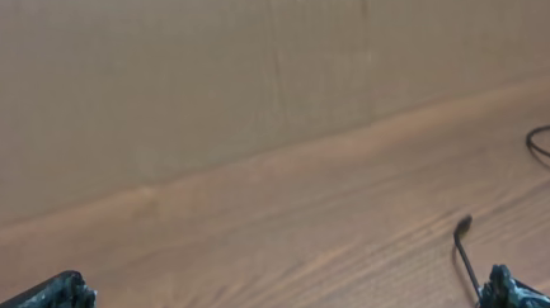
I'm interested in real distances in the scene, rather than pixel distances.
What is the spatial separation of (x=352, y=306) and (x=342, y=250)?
0.073m

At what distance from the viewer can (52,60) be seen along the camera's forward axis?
20.84 inches

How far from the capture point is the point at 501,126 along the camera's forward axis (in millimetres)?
595

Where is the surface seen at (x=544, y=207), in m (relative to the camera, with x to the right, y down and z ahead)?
(0.295, 0.058, 0.439)

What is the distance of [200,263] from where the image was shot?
0.462 metres

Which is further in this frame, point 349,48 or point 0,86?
point 349,48

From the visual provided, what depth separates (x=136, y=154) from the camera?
1.999ft

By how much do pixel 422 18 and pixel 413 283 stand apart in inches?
16.83

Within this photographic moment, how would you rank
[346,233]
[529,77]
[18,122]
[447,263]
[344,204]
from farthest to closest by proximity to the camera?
[529,77] > [18,122] > [344,204] > [346,233] > [447,263]

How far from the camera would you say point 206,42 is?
56.8 centimetres

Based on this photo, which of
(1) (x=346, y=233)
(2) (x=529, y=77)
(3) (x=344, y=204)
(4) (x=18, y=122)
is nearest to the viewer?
(1) (x=346, y=233)

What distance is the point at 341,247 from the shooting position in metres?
0.442

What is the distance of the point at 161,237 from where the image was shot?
1.680 ft

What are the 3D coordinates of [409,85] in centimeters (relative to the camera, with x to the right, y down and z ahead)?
(22.4, -11.4, 67.6)

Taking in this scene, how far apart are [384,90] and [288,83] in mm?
164

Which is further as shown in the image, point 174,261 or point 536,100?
point 536,100

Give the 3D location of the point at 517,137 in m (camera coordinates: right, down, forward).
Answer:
(0.340, -0.023, 0.562)

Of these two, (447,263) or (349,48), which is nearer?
(447,263)

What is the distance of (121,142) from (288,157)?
0.243 metres

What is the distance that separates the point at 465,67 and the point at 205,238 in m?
0.516

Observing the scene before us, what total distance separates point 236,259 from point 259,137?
0.785ft

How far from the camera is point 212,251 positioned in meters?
0.475

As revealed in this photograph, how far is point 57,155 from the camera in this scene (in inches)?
22.87
